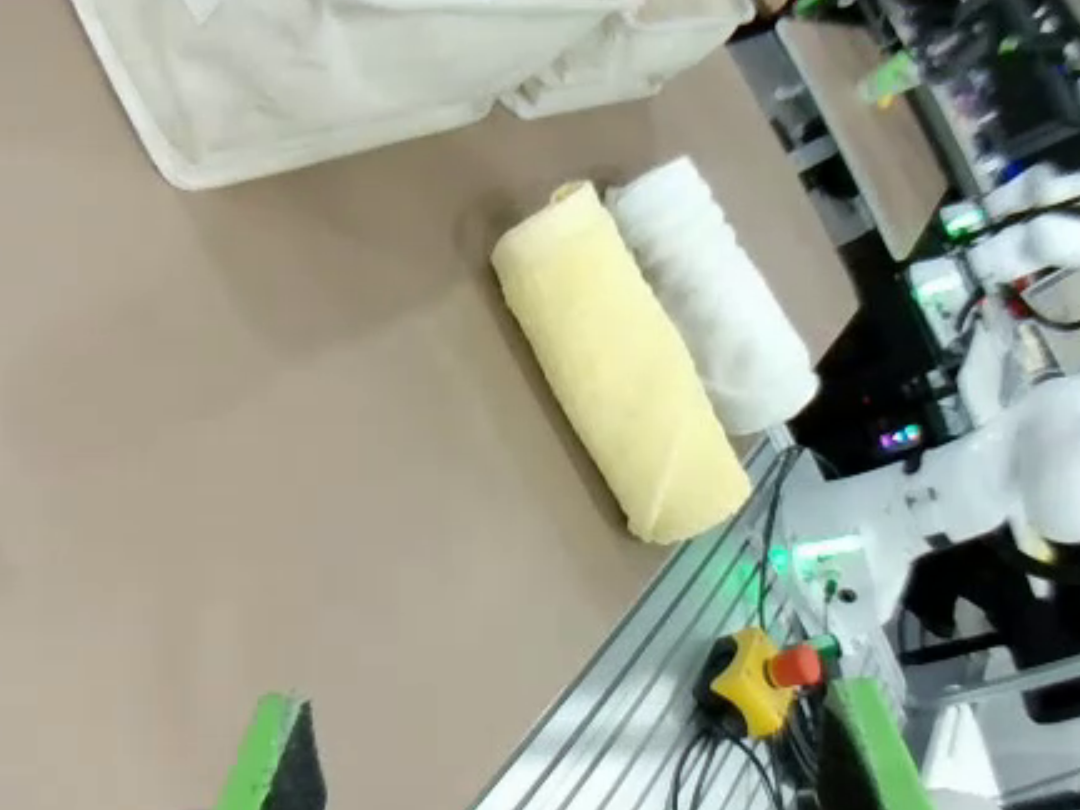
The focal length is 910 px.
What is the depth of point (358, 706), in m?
0.38
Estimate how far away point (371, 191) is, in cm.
48.5
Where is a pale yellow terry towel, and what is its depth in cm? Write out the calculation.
Position in the image: (611, 351)
Edges: (533, 215), (707, 527)
Span in the image = sqrt((707 - 533)**2 + (527 - 215)**2) = 357 px
Real span ~ 20.8 cm
Distance from the camera = focal length * real span / span in the image = 910 * 20.8 / 357 = 53.0 cm
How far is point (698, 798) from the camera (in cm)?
77.4
